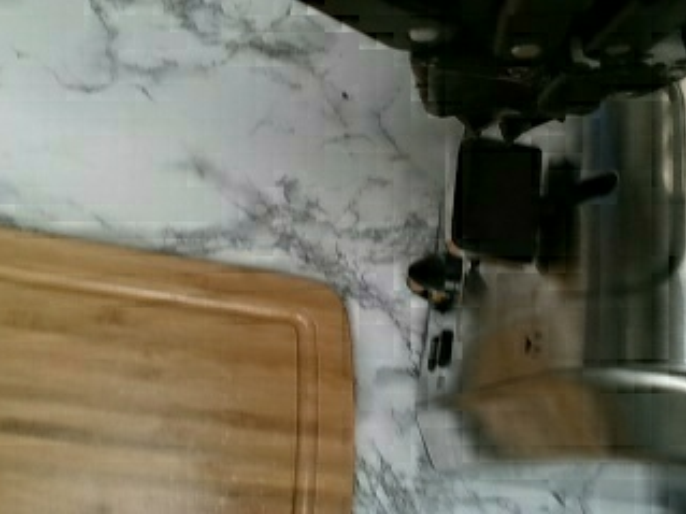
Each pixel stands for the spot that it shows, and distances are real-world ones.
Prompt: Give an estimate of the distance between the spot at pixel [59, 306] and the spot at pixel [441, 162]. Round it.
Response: 0.21 m

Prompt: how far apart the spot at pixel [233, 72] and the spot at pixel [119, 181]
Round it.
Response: 0.09 m

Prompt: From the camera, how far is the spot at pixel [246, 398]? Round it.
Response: 0.30 m

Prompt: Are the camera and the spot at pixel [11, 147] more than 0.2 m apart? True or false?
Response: true

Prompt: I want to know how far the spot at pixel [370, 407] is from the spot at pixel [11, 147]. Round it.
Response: 0.22 m

